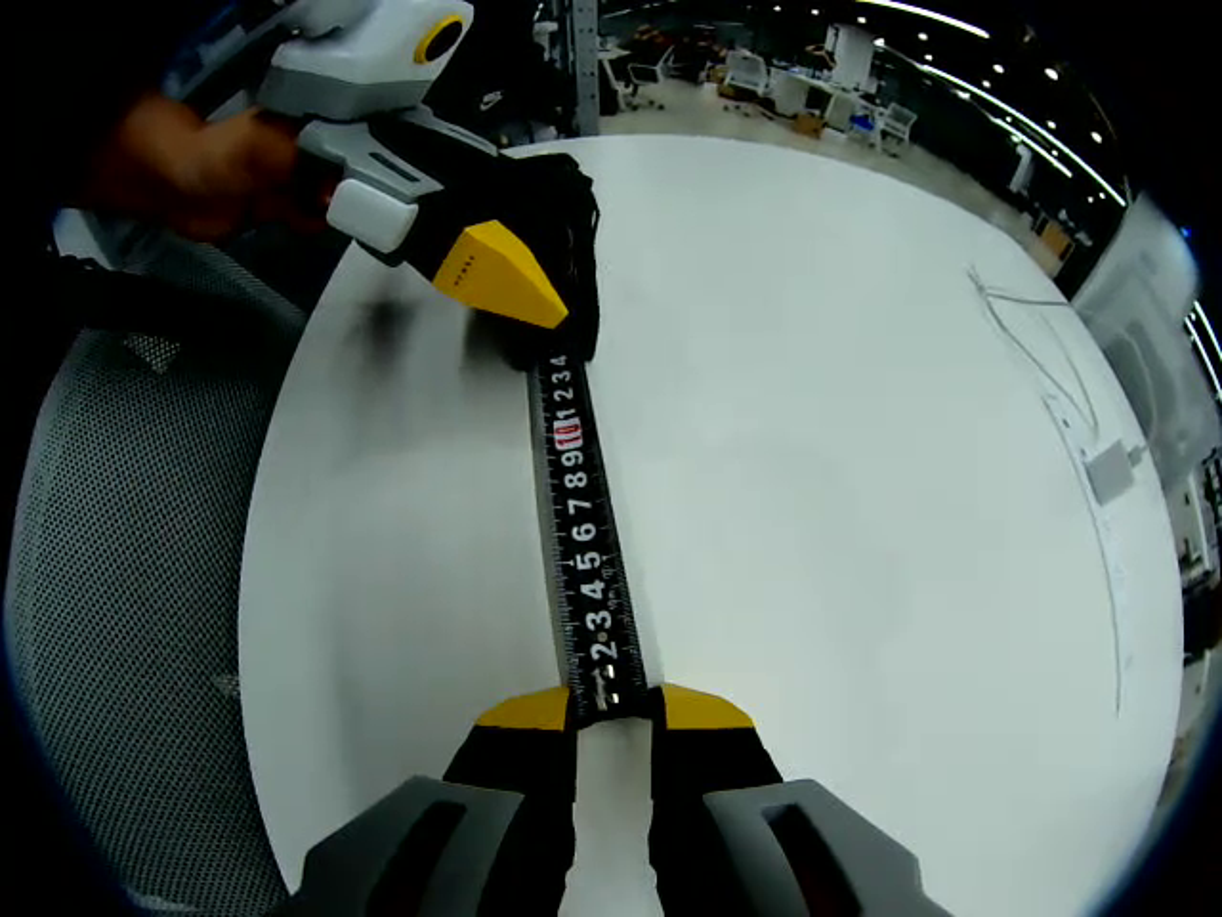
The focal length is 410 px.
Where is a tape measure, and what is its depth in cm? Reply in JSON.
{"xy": [592, 602], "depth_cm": 11.4}
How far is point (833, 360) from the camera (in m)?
0.175
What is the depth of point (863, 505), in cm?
14.5
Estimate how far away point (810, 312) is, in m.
0.188
